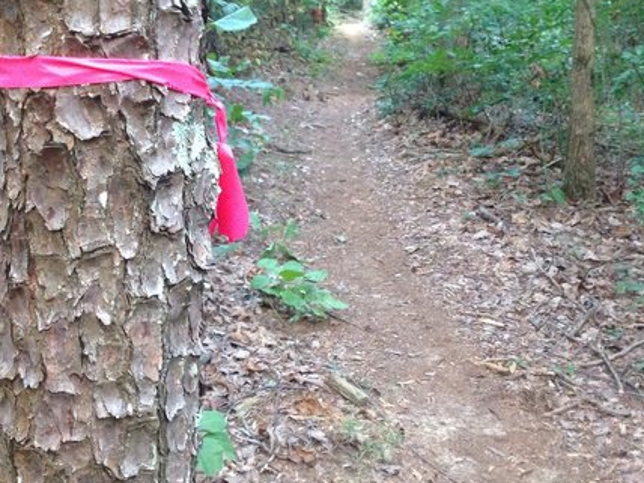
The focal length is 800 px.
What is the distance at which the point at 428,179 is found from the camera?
914 cm

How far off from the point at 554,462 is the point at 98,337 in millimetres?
3733

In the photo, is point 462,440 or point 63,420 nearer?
point 63,420

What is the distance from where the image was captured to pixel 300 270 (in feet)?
17.8

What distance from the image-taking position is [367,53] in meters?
20.0

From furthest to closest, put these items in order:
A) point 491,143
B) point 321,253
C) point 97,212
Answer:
point 491,143 → point 321,253 → point 97,212

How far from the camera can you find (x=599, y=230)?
7.25 meters

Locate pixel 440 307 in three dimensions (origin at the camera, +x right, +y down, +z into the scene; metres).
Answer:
(0.92, 0.51, 6.23)

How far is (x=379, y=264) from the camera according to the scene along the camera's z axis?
7.02 meters

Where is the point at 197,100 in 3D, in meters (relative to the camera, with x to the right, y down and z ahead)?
(-0.24, -0.28, 1.55)

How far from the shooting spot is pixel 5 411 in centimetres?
152

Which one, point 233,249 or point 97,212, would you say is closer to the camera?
point 97,212

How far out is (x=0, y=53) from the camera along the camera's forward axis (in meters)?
1.42

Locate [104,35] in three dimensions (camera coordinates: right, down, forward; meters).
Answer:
(-0.38, -0.36, 1.39)

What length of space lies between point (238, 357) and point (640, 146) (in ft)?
16.6

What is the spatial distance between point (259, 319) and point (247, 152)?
201 centimetres

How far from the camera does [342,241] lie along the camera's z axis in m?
7.47

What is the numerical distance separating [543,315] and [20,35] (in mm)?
5244

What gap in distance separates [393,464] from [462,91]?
24.3ft

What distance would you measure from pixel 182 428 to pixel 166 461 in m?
0.07

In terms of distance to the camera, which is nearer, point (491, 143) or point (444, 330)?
point (444, 330)

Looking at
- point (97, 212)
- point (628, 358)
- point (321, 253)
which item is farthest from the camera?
point (321, 253)

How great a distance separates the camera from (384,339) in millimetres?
5650
